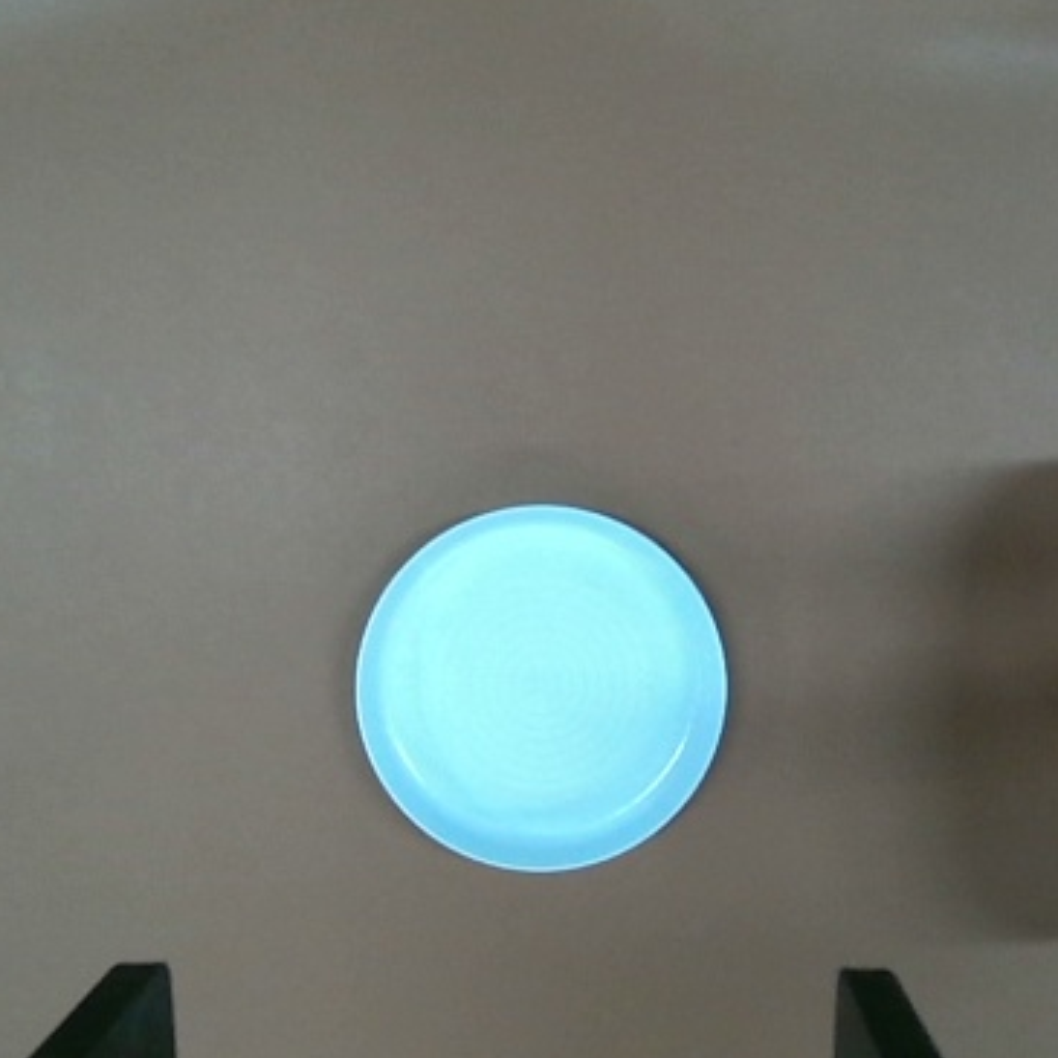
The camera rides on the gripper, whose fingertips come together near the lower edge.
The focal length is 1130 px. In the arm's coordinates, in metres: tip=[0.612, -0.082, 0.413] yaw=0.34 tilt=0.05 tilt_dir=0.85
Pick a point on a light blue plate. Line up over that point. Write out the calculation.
Light blue plate: at (543, 659)
Going straight down, the gripper lands at: (520, 678)
Error right in the picture ≈ 0.012 m
Error up in the picture ≈ 0.009 m
Picture right, in the arm's axes = (cos(yaw), sin(yaw)) = (cos(0.34), sin(0.34)) = (0.943, 0.333)
Picture up, in the arm's axes = (-sin(yaw), cos(yaw)) = (-0.333, 0.943)
Move = error right × picture right + error up × picture up = 0.012 × (0.943, 0.333) + 0.009 × (-0.333, 0.943) = (0.008, 0.012) m
Target = tip + move = (0.612, -0.082) + (0.008, 0.012) = (0.620, -0.070) m
Length of the move = √(0.008² + 0.012²) = 0.014 m
Lined up before the move (within 0.02 m)? 0.014 < 0.02, so yes
